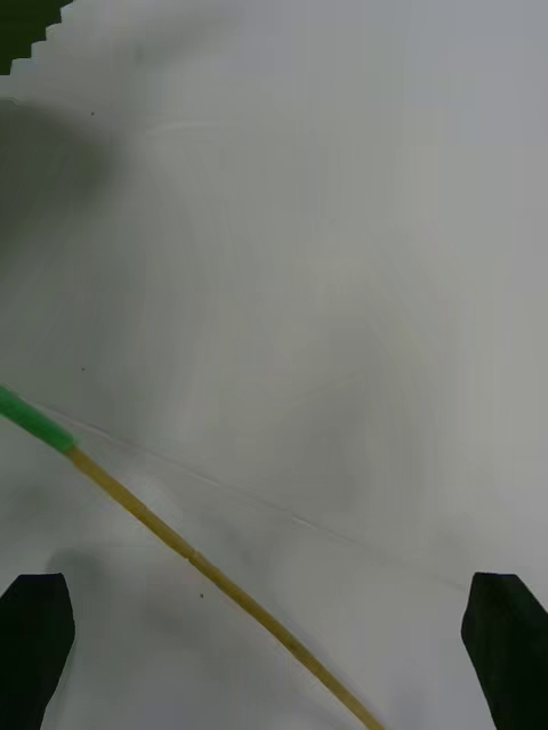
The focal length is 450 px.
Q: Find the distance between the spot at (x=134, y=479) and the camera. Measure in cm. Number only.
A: 11.8
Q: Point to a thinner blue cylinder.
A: Not in this picture
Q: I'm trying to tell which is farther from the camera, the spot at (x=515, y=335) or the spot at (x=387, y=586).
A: spot at (x=515, y=335)
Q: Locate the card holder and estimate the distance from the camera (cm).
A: Card holder not found
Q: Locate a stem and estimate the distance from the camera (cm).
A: (x=171, y=536), 11.9 cm
